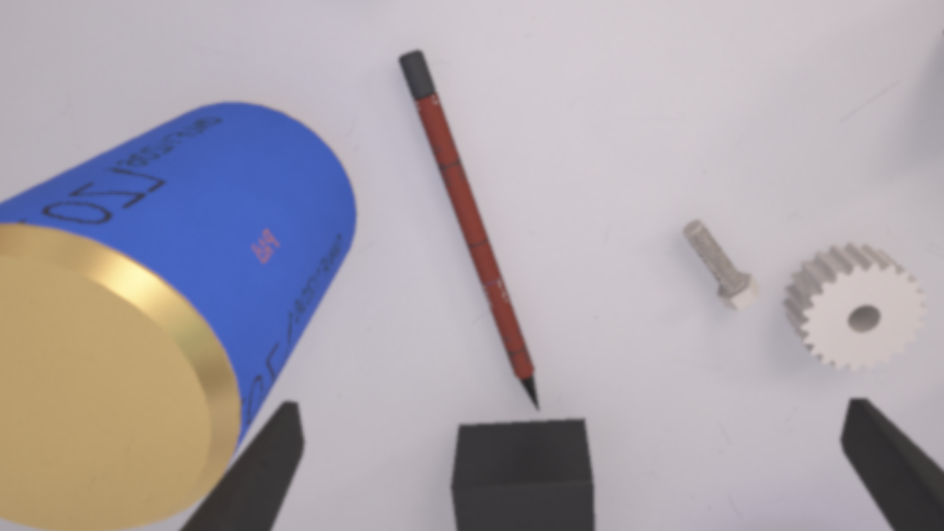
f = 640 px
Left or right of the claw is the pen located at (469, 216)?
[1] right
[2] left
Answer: [2] left
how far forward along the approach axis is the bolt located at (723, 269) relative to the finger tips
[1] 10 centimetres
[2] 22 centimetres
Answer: [1] 10 centimetres
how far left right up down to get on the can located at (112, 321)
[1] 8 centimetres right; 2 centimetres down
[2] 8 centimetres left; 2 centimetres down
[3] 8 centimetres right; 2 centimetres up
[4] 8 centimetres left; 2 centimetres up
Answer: [4] 8 centimetres left; 2 centimetres up
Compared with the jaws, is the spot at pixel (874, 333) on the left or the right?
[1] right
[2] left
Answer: [1] right
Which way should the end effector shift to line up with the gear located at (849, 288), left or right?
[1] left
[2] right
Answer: [2] right
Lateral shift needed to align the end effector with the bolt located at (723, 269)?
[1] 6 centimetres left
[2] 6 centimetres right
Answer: [2] 6 centimetres right
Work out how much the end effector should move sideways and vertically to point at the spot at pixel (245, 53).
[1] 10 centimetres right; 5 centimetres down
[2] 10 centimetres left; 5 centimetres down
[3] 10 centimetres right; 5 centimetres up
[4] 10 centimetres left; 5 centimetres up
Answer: [4] 10 centimetres left; 5 centimetres up
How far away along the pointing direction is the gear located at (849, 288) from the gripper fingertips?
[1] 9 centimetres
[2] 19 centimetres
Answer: [1] 9 centimetres
